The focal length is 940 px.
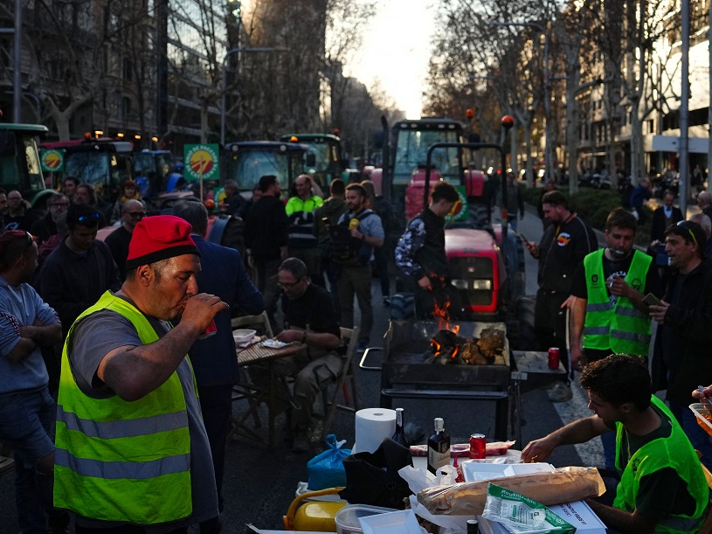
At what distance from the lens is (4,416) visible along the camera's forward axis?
533 cm

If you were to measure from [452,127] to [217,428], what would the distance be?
1502cm

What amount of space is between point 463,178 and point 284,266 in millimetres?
8560

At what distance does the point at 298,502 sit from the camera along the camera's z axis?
4545 mm

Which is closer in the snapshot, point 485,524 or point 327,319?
point 485,524

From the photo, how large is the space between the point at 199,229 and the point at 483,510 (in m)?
3.63

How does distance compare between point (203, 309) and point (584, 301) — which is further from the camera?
point (584, 301)

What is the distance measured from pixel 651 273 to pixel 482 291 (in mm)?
4447

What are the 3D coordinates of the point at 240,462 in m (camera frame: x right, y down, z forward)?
(-0.87, 1.49, 7.29)

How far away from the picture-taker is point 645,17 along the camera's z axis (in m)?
27.7

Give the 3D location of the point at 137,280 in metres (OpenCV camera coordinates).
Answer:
(-0.78, 0.05, 3.41)

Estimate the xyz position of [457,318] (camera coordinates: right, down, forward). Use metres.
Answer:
(1.08, 0.55, 9.98)

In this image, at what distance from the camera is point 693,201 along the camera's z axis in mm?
46312

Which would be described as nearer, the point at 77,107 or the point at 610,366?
the point at 610,366

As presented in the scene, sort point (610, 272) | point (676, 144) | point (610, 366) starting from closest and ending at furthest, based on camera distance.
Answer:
point (610, 366), point (610, 272), point (676, 144)

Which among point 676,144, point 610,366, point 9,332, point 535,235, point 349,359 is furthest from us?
point 676,144

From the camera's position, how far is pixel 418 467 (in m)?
4.76

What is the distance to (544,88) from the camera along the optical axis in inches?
1620

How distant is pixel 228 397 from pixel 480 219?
9408mm

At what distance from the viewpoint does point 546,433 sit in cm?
778

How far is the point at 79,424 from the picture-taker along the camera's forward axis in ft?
11.1

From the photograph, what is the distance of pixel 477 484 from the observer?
3.82 metres

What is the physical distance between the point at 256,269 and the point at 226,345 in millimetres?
7331
